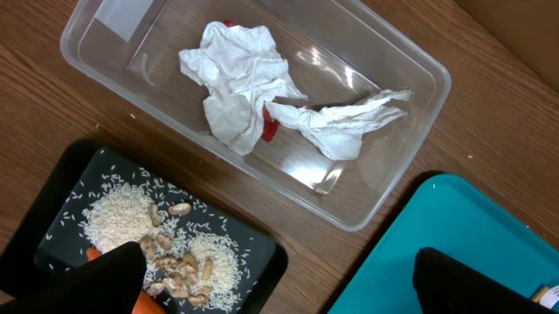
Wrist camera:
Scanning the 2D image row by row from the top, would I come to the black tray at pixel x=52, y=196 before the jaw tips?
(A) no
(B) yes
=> (B) yes
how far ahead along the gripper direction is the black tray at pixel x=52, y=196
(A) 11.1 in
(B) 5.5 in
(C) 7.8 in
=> (C) 7.8 in
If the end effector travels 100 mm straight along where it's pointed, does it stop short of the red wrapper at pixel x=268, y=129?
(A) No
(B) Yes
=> (B) Yes
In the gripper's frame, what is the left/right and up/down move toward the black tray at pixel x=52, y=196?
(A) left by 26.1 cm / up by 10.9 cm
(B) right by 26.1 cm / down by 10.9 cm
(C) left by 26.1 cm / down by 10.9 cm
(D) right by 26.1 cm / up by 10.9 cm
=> (C) left by 26.1 cm / down by 10.9 cm
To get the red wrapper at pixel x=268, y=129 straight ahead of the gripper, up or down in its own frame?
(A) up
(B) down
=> (B) down
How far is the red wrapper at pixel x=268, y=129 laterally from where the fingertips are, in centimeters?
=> left by 1.4 cm
